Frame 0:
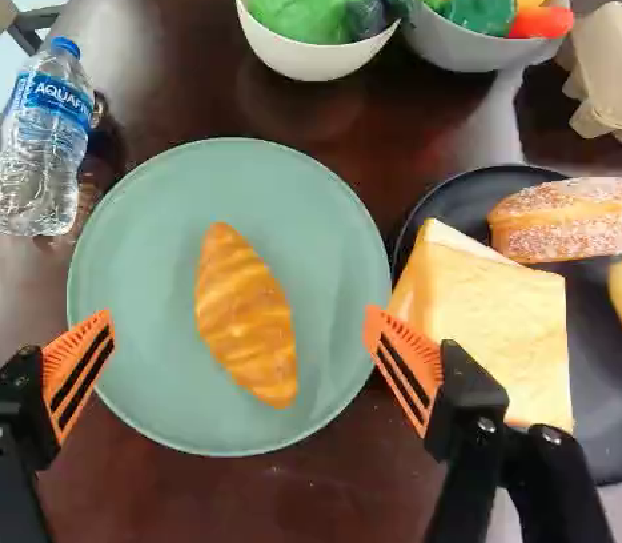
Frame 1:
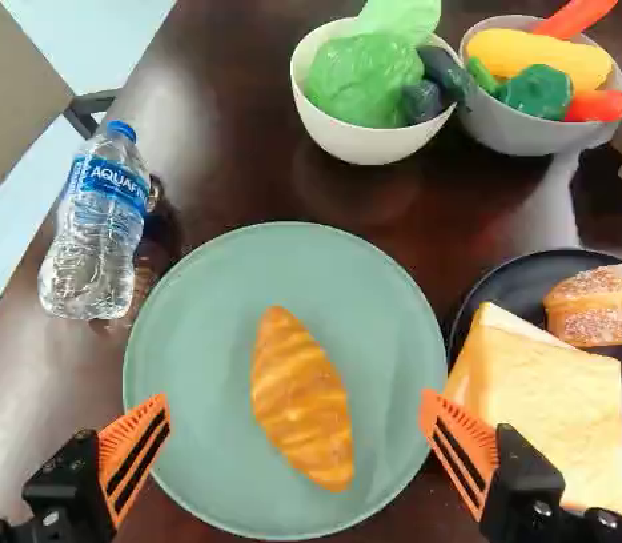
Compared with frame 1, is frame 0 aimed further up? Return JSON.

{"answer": "no"}

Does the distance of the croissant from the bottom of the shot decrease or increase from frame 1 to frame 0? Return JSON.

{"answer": "increase"}

